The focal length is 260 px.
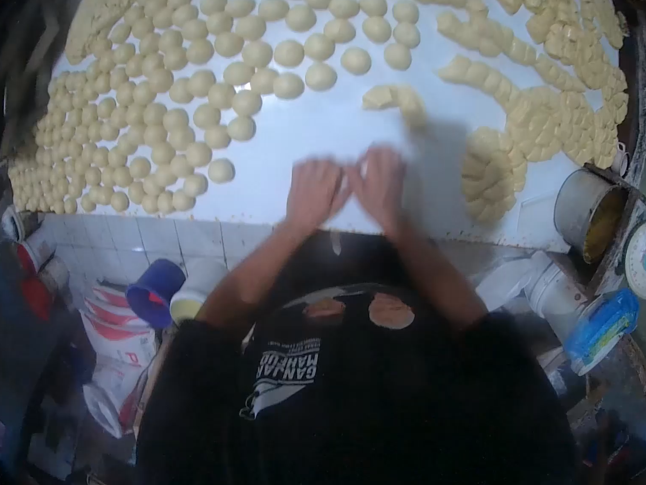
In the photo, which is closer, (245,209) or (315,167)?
(315,167)

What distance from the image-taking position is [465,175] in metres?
0.460

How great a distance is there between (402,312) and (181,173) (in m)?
0.462

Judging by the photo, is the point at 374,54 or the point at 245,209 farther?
the point at 245,209

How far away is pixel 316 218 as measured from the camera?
447 mm

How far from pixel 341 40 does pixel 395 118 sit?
0.169 m

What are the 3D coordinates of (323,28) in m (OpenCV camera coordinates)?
(-0.006, -0.350, 0.322)

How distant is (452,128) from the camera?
41.7cm

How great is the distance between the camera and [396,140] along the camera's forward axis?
42.9 cm

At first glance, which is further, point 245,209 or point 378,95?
point 245,209

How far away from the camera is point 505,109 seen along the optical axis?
14.74 inches

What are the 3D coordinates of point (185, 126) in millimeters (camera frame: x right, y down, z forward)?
(-251, -208, 391)

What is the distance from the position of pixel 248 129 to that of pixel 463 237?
1.681 feet

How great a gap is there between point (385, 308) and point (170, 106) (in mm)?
502

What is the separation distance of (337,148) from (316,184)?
7.6 centimetres

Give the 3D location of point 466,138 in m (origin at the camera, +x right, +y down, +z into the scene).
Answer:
(0.278, -0.205, 0.426)

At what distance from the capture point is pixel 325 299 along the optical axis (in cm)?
36.4

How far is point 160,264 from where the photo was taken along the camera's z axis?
1494 mm

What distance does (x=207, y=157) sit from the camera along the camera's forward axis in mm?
439

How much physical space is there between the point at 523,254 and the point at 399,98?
86.9 cm

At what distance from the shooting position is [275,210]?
0.497 m
